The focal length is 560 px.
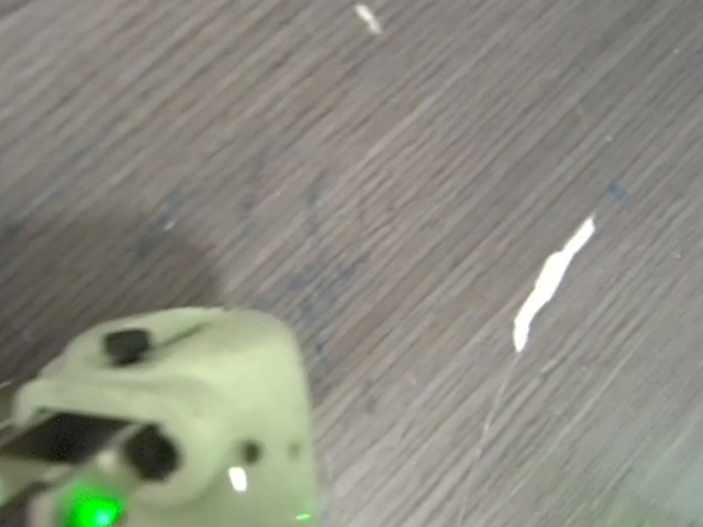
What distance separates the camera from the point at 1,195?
73 millimetres

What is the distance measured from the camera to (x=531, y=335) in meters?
0.144

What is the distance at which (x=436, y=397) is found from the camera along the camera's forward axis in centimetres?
12.9

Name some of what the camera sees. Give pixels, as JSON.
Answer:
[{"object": "metal plug", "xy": [62, 442]}]

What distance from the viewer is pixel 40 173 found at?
0.248ft

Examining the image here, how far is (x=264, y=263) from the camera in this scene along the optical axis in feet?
0.328

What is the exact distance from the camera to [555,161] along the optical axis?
5.52 inches

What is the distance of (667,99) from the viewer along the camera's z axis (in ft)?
0.524

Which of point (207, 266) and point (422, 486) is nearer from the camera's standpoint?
point (207, 266)

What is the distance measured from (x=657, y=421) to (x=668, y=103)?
7.7cm

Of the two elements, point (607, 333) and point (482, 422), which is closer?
point (482, 422)

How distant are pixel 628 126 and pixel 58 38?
0.128 m

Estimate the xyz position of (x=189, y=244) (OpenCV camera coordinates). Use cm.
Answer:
(-2.7, -0.3, 9.1)

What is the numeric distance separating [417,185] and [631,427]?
3.76 inches

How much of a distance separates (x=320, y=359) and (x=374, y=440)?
2.3cm

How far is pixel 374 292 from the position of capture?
11.5 cm

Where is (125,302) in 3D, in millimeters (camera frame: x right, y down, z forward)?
(-36, 6, 85)

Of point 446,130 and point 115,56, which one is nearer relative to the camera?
point 115,56
